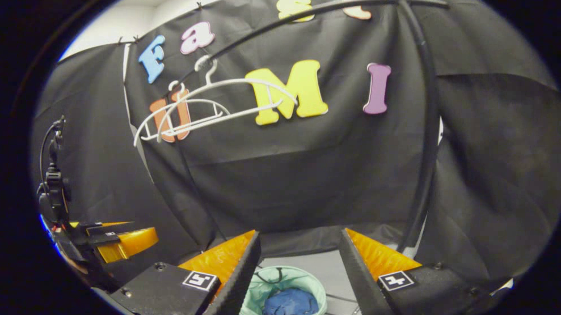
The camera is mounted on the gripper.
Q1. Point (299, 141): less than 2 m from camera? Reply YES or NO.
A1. YES.

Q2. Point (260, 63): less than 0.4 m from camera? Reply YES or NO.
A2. NO.

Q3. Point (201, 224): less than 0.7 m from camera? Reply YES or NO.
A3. NO.

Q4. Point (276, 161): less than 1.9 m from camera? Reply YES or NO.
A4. YES.

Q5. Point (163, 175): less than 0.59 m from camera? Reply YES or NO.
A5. NO.

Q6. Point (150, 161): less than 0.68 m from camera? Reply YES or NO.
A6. NO.

